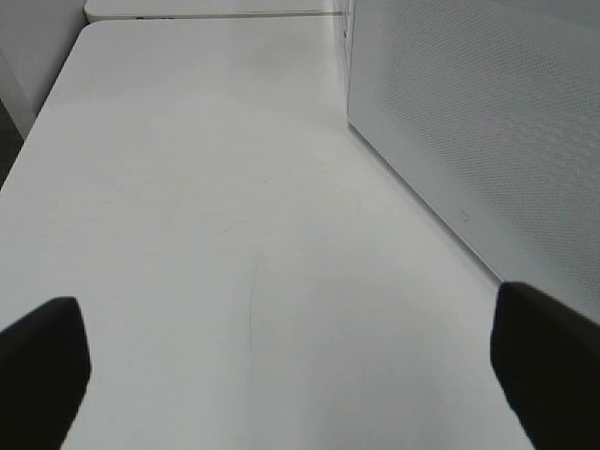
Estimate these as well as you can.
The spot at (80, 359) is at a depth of 11.8 cm.
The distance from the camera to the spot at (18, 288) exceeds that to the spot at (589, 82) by 15.5 cm.
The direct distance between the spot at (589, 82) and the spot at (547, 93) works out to 2.8 cm.
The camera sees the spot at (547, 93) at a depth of 30.5 cm.
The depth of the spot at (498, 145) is 36.0 cm.
